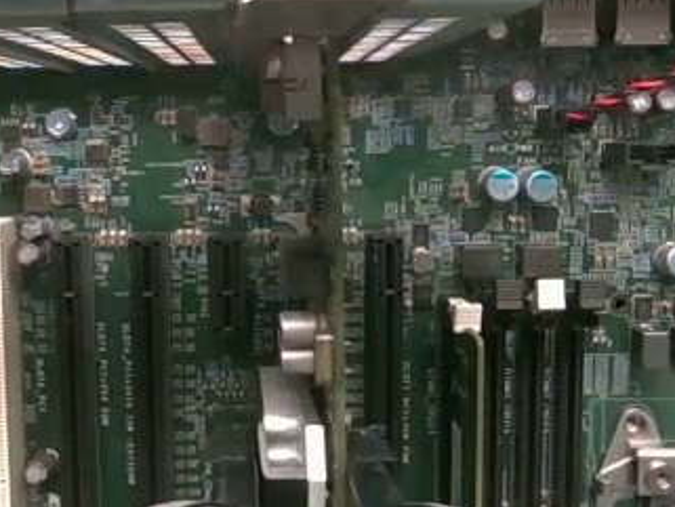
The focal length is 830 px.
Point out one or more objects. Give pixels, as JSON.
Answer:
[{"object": "gpu", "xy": [293, 497]}]

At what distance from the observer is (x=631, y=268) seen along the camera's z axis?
0.228 metres

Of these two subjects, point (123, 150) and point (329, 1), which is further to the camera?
point (123, 150)

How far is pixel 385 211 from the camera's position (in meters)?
0.220

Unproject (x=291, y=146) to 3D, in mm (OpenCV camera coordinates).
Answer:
(-12, -28, 216)

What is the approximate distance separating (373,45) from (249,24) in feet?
0.118

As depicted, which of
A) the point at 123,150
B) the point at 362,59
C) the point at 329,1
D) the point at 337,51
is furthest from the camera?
the point at 123,150

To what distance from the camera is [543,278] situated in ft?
0.720

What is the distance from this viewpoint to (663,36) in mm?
204

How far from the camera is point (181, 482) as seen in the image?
227mm

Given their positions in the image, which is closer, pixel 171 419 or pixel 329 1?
pixel 329 1

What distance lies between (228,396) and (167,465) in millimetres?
25

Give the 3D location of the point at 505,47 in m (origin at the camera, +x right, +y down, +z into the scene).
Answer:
(0.043, -0.053, 0.215)

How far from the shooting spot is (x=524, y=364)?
22.7cm

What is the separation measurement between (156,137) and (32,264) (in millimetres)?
46

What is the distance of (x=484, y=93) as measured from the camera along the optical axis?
218 mm

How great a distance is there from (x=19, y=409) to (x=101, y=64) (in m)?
0.095

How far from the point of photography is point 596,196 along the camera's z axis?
0.224 m
